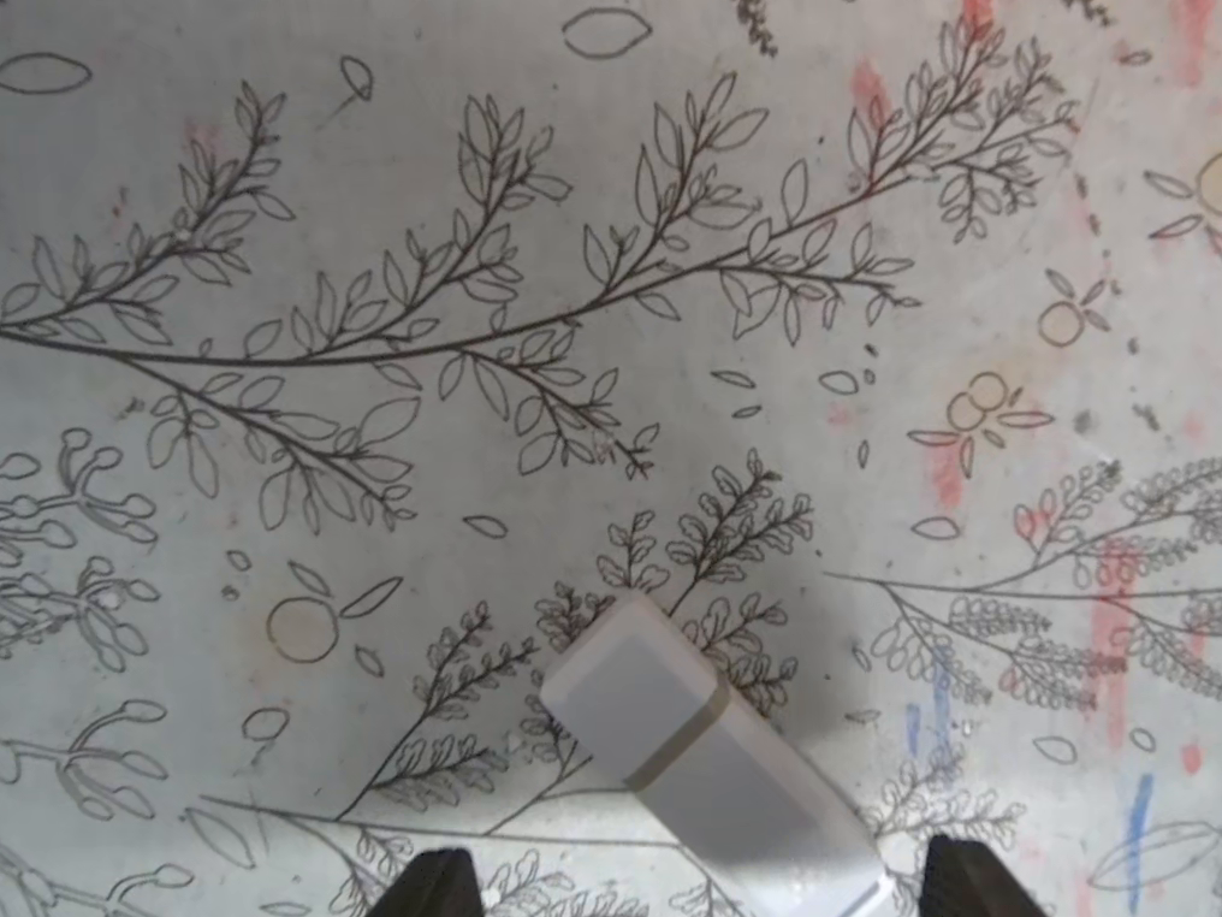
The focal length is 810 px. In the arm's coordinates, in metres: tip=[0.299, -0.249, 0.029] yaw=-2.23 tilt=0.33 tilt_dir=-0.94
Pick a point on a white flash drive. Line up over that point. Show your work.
White flash drive: pixel (653, 711)
Where the gripper would land: (672, 804)
Offset right in the image ≈ -0.002 m
Offset up in the image ≈ 0.014 m
Image right, in the arm's axes = (cos(yaw), sin(yaw)) = (cos(-2.23), sin(-2.23)) = (-0.612, -0.790)
Image up, in the arm's axes = (-sin(yaw), cos(yaw)) = (0.790, -0.612)
Move = offset right * image right + offset up * image up = -0.002 * (-0.612, -0.790) + 0.014 * (0.790, -0.612) = (0.012, -0.007) m
Goal = tip + move = (0.299, -0.249) + (0.012, -0.007) = (0.311, -0.256) m
Distance to move = sqrt(0.012^2 + (-0.007)^2) = 0.014 m
Lined up to begin with (within 0.02 m)? 0.014 < 0.02, so yes
